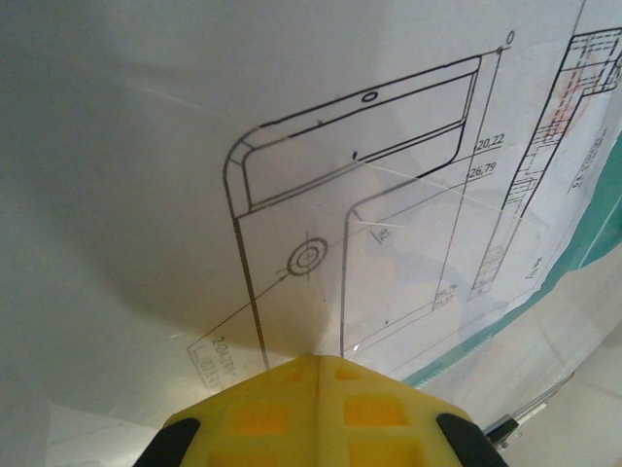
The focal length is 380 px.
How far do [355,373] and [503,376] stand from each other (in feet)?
0.727

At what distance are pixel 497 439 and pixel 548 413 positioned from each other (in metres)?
0.262

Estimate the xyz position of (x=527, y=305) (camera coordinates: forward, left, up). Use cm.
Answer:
(18.0, -10.2, -3.4)

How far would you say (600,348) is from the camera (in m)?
0.578

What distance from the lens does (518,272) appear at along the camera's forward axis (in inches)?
5.77

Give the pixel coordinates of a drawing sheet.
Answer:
[292,195]

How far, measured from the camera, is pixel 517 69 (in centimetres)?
7.7

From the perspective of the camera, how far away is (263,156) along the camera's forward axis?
6.1 cm

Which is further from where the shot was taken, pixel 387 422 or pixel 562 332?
pixel 562 332

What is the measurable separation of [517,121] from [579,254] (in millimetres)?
126

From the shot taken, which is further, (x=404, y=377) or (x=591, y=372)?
(x=591, y=372)

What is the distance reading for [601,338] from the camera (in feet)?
1.550

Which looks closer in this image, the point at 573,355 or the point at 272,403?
the point at 272,403

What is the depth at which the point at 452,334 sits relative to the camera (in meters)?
0.148

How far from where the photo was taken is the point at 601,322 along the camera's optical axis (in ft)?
1.235

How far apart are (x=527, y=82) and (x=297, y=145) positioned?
55 mm

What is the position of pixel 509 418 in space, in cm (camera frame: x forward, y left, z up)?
(44.0, -23.1, -21.6)

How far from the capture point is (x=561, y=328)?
0.874 feet
